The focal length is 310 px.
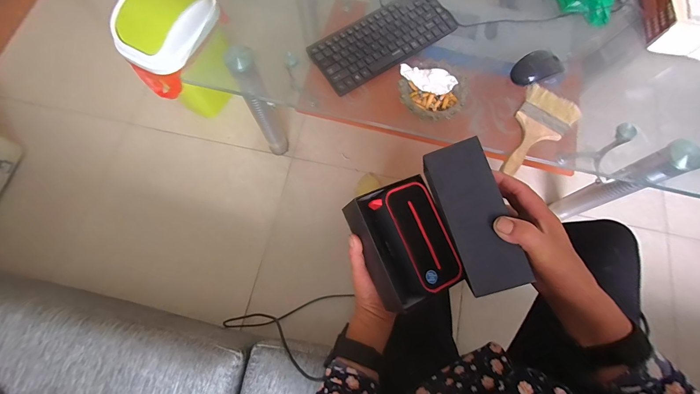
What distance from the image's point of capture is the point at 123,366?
0.47 m

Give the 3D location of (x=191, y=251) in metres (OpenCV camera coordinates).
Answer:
(-0.492, 0.169, 0.967)

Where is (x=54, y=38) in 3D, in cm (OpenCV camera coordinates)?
(-122.4, -65.6, 128.8)

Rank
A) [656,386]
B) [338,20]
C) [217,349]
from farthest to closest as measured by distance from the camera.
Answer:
1. [338,20]
2. [217,349]
3. [656,386]

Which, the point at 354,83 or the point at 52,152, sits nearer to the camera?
the point at 354,83

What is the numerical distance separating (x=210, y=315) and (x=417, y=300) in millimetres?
735

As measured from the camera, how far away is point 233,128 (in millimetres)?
1096

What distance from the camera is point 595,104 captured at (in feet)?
2.53

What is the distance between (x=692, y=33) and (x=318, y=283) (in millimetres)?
985

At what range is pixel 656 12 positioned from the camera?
2.075 feet

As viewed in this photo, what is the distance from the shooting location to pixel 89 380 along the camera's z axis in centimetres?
46.5

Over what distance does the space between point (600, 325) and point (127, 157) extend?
4.223ft

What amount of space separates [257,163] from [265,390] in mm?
723

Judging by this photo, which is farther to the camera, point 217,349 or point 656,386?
point 217,349

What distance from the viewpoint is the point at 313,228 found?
3.195 ft

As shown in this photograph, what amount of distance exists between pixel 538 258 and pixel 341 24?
88.8 cm

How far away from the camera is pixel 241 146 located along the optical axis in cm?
106.7

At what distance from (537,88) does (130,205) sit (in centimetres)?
116.4

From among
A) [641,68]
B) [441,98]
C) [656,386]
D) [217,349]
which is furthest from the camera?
[641,68]

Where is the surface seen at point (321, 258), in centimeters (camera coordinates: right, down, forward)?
(-8.7, 18.3, 93.4)

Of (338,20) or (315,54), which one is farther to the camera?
(338,20)

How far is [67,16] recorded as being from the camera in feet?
4.27

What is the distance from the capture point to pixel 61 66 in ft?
4.08
